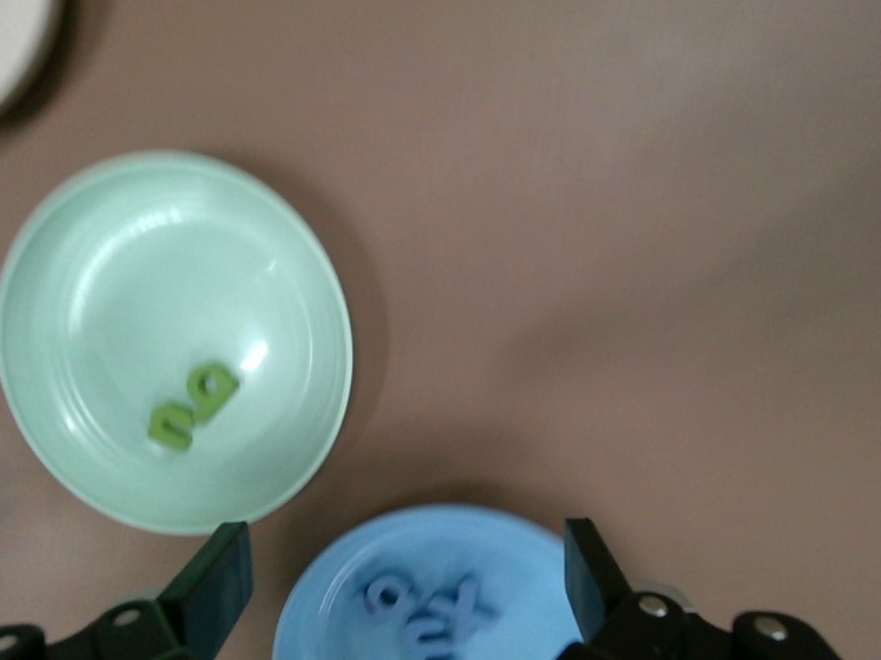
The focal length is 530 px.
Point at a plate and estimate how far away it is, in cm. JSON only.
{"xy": [175, 333], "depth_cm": 29.5}
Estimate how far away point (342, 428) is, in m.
0.292
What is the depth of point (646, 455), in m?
0.275
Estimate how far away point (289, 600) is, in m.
0.285
